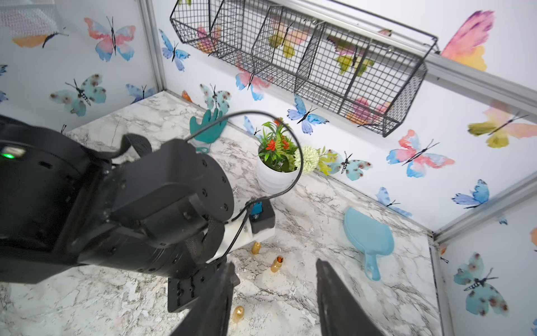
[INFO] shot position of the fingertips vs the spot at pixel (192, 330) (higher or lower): Higher.
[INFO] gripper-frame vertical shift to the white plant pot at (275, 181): 16.7 centimetres down.
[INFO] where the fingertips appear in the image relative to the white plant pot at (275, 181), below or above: Below.
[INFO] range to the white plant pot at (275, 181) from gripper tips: 40.5 centimetres.
